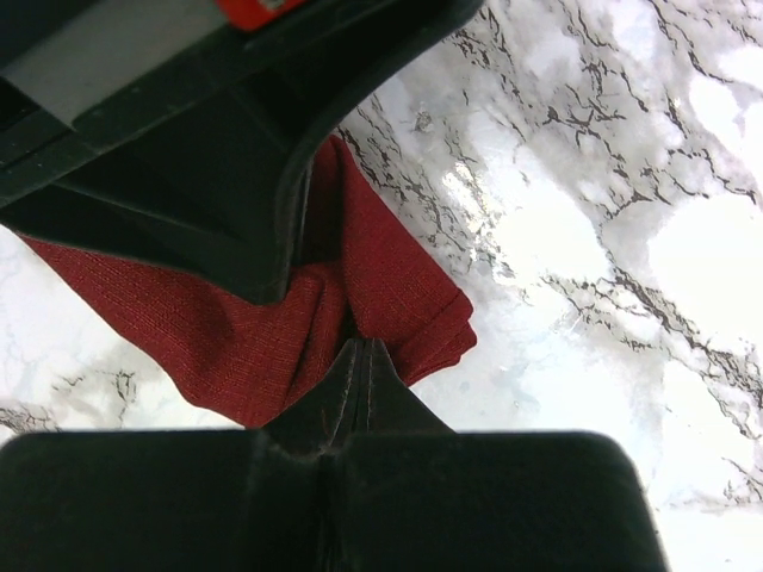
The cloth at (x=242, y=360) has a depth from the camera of 152 mm.
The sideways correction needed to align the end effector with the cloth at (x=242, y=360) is 40 mm left.
